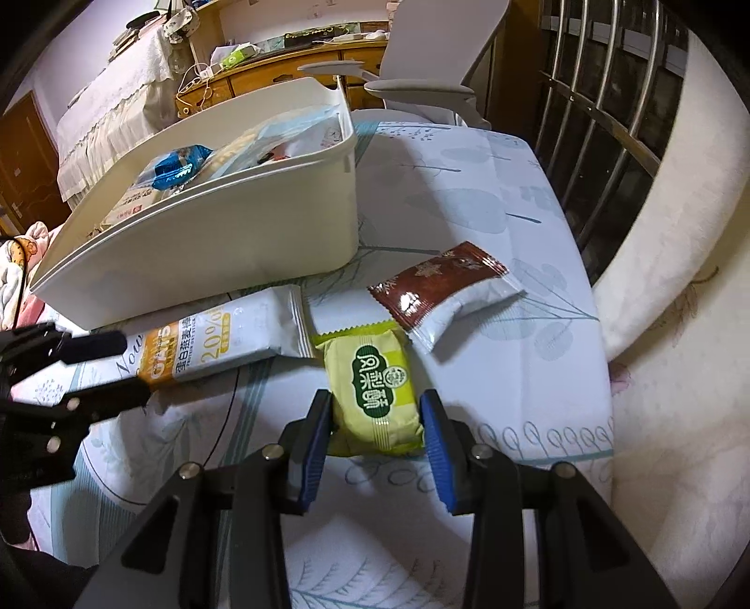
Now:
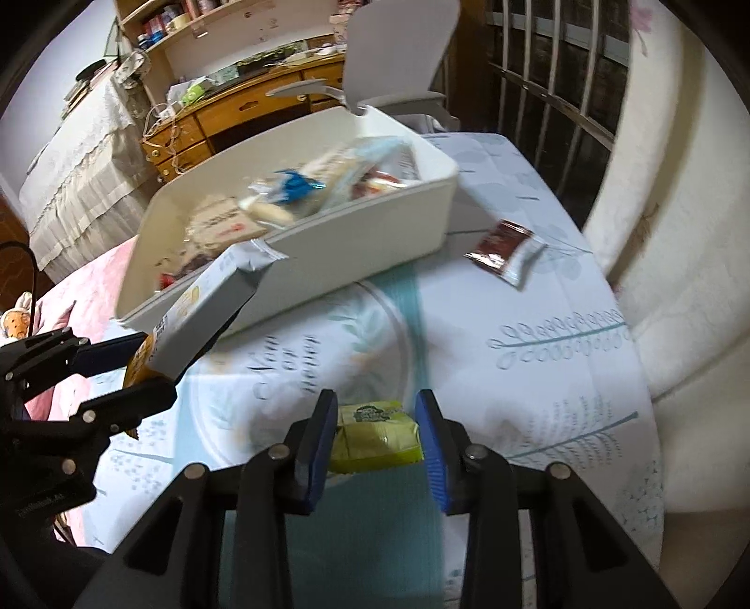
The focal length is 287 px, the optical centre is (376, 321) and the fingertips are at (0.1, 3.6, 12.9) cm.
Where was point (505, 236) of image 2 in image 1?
[451, 267]
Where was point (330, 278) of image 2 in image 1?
[193, 281]
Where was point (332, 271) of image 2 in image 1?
[190, 275]
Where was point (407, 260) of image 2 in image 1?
[292, 276]
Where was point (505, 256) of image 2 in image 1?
[431, 300]
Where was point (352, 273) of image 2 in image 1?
[218, 280]
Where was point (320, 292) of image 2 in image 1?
[189, 296]
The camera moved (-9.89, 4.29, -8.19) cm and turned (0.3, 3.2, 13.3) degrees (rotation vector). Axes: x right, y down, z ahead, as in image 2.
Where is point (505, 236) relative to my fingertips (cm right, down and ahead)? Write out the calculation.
Match in image 1: (451, 267)
Lens distortion: too large to triangulate
Depth: about 25.3 cm
Right of the camera: about 12.7 cm
Down from the camera: about -8.4 cm
From the fingertips = (right, down, depth) - fingertips = (12.7, -8.4, 25.3) - (0.1, 3.6, 12.9) = (12.6, -12.0, 12.4) cm
Is that point where the fingertips would close? no
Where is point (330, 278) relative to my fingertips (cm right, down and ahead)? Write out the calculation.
Match in image 1: (193, 281)
Lens distortion: too large to triangulate
Depth: about 23.9 cm
Right of the camera = (x - centre x) * depth / focal length = (330 - 376) * 23.9 / 287 = -3.8 cm
Down from the camera = (y - centre y) * depth / focal length = (278 - 321) * 23.9 / 287 = -3.6 cm
From the fingertips = (right, down, depth) - fingertips = (-3.8, -3.6, 23.9) - (0.1, 3.6, 12.9) = (-3.9, -7.2, 11.0) cm
Is that point where the fingertips would close? no
